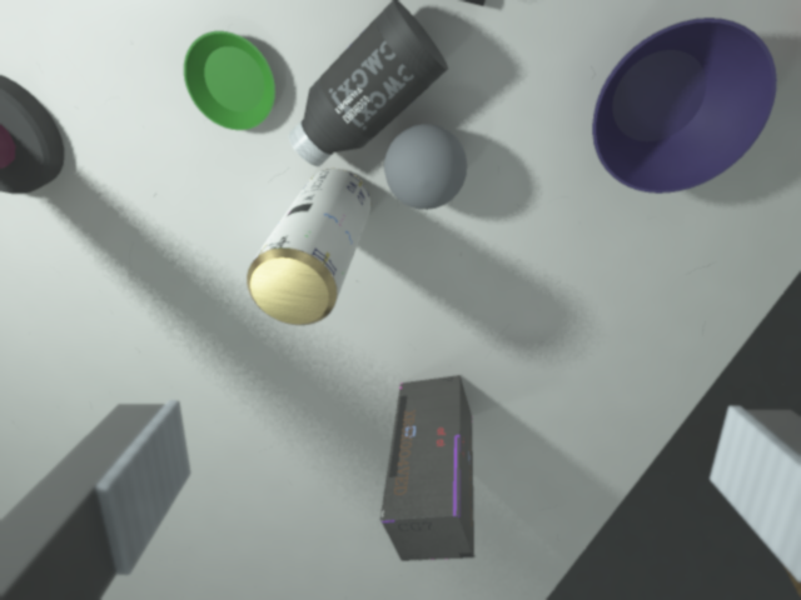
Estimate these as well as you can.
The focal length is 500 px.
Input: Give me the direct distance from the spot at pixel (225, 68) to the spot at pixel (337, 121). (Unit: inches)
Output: Approx. 4.0 inches.
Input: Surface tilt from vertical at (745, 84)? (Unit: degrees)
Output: Approx. 25°.
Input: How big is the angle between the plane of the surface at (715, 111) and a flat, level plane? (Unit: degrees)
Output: Approx. 60°.
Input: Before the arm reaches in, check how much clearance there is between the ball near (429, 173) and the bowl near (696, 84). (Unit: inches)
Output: Approx. 3.1 inches.
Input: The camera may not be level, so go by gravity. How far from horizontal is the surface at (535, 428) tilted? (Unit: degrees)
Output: Approx. 0°.
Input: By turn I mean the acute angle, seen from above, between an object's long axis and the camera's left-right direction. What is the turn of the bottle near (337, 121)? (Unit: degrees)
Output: Approx. 42°.
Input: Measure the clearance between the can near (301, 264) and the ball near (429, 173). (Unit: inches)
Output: Approx. 1.0 inches.
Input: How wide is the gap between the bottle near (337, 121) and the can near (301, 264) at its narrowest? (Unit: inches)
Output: Approx. 0.4 inches.
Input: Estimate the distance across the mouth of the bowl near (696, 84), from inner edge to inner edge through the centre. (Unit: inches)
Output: Approx. 3.7 inches.
